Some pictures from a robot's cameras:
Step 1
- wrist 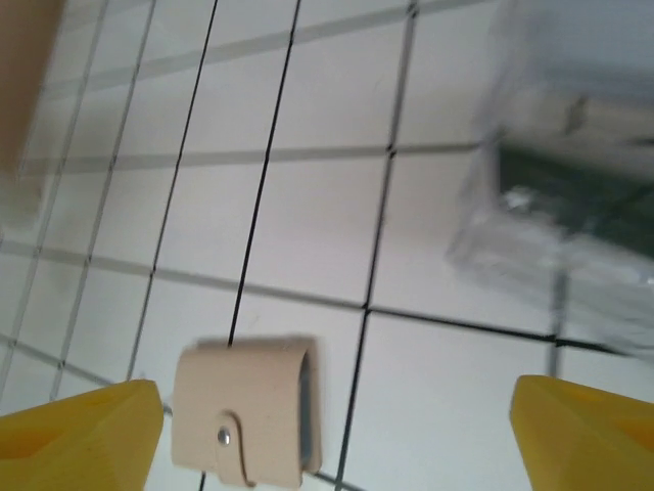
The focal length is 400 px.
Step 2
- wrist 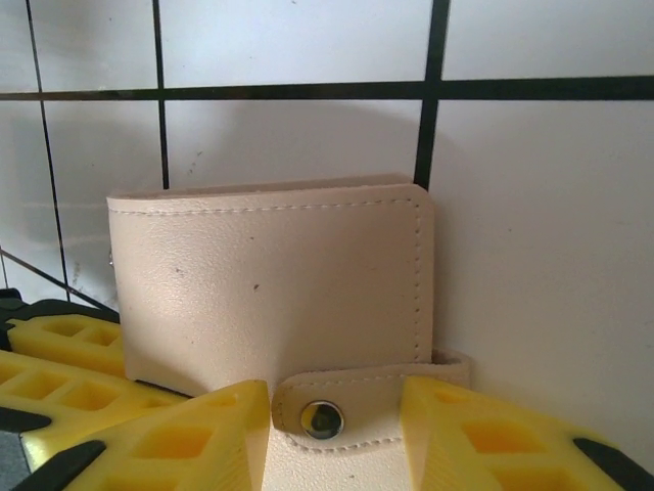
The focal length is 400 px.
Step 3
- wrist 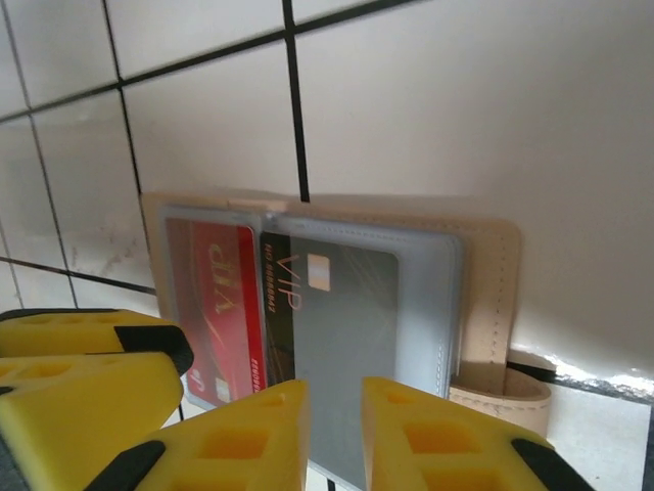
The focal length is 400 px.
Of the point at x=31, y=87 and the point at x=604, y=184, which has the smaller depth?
The point at x=604, y=184
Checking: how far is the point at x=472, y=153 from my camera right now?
Approximately 4.1 in
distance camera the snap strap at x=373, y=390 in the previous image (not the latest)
Approximately 3.6 in
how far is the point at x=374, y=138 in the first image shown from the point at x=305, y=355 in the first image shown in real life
Approximately 5.7 in
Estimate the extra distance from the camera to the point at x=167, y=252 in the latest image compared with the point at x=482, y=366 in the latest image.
Approximately 2.7 in
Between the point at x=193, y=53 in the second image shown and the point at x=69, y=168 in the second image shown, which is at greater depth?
The point at x=69, y=168 in the second image shown
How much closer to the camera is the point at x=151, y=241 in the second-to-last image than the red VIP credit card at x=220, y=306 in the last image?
2.5 in
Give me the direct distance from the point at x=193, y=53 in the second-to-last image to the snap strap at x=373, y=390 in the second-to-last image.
Approximately 4.5 in
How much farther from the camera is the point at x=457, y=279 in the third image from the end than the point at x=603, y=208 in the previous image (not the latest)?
5.7 in
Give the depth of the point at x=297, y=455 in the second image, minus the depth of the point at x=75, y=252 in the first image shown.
-12.0 in
